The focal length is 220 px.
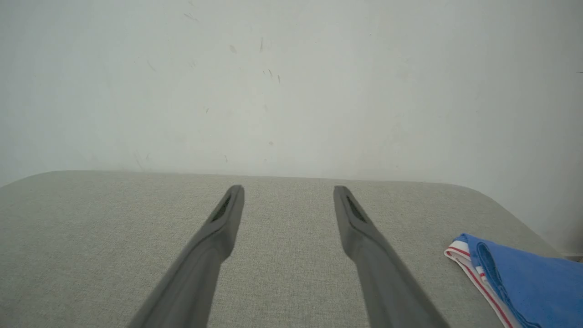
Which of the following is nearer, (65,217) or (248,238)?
(248,238)

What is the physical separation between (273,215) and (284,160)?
263mm

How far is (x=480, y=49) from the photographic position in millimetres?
428

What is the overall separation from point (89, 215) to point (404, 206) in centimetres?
50.1

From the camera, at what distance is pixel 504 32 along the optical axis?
40.7cm

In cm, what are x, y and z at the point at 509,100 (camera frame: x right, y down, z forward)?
(47.4, -13.6, 46.4)

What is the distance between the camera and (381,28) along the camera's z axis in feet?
1.415

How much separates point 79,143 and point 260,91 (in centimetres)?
57.6

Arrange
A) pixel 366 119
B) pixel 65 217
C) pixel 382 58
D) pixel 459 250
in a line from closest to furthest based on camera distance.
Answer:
pixel 459 250 → pixel 65 217 → pixel 382 58 → pixel 366 119

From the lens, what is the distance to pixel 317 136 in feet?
1.806

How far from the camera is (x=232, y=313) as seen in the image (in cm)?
21.1

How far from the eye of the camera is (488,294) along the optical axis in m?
0.221

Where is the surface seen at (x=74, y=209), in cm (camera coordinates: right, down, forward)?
(-35.4, 7.7, 35.6)

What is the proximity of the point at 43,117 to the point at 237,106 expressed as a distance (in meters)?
0.594

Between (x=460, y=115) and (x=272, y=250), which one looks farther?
(x=460, y=115)

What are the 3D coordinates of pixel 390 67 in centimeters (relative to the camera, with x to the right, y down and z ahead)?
(20.9, -20.0, 46.3)

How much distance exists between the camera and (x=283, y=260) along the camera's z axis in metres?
0.263

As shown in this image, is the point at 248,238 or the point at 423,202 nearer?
the point at 248,238

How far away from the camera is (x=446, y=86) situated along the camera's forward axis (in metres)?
0.469

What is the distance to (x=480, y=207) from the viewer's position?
14.71 inches

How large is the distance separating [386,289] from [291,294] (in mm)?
193

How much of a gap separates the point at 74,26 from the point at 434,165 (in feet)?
2.993

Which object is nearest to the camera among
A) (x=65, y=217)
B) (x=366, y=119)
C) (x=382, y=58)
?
(x=65, y=217)
